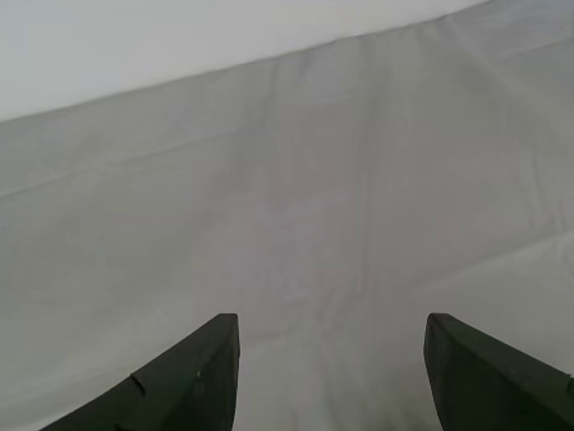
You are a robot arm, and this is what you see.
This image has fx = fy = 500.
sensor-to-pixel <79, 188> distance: 34.7cm
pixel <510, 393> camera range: 7.0cm
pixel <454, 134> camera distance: 38.1cm
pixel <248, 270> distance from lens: 32.9cm
